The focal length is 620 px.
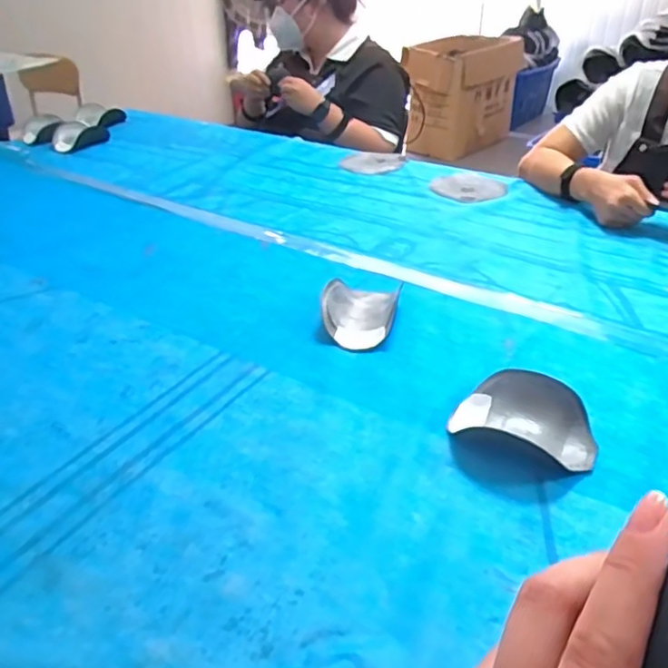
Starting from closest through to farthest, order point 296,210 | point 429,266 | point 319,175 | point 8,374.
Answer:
1. point 8,374
2. point 429,266
3. point 296,210
4. point 319,175

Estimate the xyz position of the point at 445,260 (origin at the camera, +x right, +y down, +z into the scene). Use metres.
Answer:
(0.175, -0.115, 0.973)

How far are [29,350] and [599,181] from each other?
943 millimetres

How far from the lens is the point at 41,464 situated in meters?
0.652

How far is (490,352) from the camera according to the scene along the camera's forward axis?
2.490 feet

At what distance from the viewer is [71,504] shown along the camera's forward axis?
60.4 cm

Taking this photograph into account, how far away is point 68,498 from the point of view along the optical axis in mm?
611

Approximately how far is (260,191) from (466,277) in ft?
1.796

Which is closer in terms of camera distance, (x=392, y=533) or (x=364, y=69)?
(x=392, y=533)

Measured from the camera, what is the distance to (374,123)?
163.9 centimetres

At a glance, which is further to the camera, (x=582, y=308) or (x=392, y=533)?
(x=582, y=308)

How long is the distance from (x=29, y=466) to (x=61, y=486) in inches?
2.05

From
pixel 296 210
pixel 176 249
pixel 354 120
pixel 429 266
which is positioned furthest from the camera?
pixel 354 120

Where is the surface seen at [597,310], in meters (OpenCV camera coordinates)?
(0.352, -0.031, 0.825)

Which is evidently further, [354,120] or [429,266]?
[354,120]

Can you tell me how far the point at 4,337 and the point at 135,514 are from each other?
427 millimetres

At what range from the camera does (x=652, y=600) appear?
0.162 m

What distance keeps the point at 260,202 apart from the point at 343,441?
2.374ft

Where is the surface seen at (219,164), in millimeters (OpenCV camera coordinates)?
(-269, -396, 1447)

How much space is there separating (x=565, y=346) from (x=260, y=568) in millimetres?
457

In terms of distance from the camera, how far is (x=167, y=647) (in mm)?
472

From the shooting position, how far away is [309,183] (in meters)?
1.302

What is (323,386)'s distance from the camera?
2.360 feet
